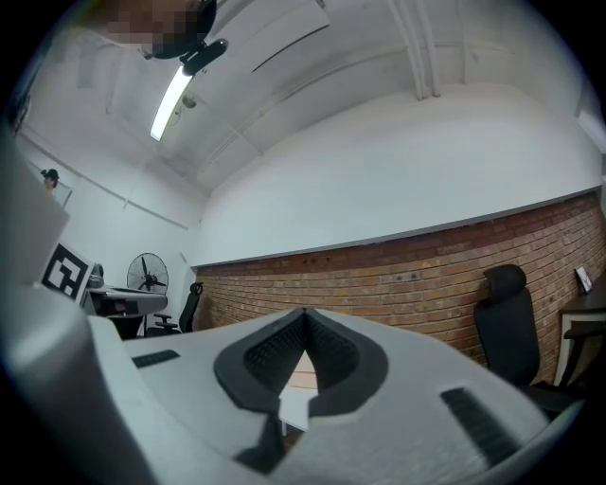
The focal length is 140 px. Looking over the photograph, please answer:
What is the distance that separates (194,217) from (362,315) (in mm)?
3273

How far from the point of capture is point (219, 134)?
165.3 centimetres

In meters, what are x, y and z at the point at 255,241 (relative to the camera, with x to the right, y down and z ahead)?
(-0.474, 0.021, 1.304)

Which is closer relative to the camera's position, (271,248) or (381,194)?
(381,194)

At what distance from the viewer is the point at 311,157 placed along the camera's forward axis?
130.6 cm

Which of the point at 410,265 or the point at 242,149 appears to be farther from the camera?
the point at 242,149

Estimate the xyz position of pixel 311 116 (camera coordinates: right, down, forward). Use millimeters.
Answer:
(86, -1560, 1477)

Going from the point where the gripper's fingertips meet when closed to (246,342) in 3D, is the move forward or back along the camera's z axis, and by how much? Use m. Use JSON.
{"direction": "back", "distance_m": 0.046}

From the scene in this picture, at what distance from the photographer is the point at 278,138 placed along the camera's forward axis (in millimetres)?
1781

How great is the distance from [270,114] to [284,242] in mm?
1697

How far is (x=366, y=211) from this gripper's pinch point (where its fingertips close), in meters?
0.84

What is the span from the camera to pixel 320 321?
87 mm

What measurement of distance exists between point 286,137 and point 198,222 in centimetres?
237.4

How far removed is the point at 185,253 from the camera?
218.6cm

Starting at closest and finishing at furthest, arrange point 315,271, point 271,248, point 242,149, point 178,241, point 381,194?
1. point 381,194
2. point 315,271
3. point 271,248
4. point 242,149
5. point 178,241

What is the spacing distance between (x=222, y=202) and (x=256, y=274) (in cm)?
161.0

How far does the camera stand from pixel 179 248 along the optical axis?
2.12m

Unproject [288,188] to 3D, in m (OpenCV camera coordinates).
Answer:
(-0.162, -0.487, 1.314)

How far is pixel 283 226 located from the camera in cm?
116.2

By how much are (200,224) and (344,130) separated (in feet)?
9.78

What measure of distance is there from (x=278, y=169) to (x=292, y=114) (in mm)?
785

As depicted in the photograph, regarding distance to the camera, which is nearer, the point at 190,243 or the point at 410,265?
the point at 410,265

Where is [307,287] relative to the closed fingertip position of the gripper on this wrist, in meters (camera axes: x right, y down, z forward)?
(0.022, 0.305, 0.906)

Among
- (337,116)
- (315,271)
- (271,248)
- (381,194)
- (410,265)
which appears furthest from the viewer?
(337,116)

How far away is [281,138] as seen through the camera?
1780mm

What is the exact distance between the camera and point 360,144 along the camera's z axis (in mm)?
1031

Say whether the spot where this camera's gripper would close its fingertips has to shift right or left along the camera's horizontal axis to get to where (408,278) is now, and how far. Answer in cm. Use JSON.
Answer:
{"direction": "right", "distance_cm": 59.3}
